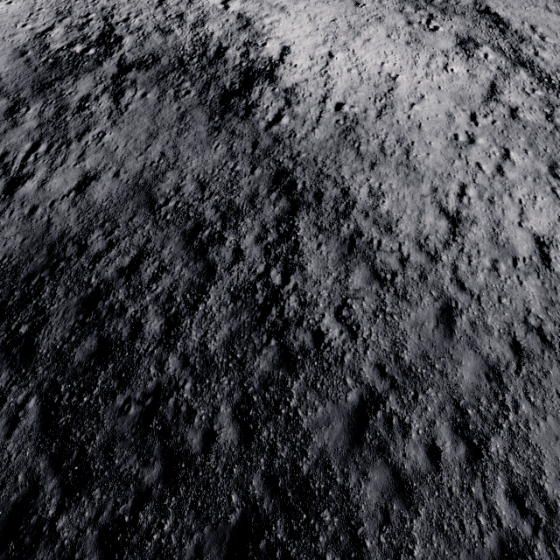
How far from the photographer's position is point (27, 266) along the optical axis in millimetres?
10242

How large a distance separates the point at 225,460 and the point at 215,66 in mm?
18757

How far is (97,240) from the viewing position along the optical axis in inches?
416

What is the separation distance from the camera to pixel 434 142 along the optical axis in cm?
1312

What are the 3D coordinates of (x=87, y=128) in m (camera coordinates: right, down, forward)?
(-9.03, -7.14, 13.16)

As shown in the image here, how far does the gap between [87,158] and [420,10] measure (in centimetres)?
2627

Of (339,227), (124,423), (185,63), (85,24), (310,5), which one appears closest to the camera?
(124,423)

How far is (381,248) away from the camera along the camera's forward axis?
1009 cm

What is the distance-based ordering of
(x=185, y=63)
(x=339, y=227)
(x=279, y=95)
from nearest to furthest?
(x=339, y=227) → (x=279, y=95) → (x=185, y=63)

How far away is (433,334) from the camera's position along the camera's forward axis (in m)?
8.59

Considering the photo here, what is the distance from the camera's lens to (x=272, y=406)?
7.86 metres

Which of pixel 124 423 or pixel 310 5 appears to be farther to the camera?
pixel 310 5

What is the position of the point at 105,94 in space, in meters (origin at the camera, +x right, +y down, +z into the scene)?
(-8.92, -9.45, 14.30)

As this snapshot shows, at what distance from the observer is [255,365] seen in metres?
8.37

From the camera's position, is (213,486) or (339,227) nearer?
(213,486)

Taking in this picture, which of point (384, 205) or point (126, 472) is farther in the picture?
point (384, 205)

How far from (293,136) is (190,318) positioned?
9.42 meters

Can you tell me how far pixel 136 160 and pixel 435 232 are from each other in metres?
12.7

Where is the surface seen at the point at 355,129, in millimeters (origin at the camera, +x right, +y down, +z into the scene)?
(3599, -7135, 13312)

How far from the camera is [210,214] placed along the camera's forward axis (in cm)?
1091

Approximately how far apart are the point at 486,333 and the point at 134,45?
22.8 metres

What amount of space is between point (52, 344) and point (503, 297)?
14.7m

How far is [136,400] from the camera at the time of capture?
26.8 feet
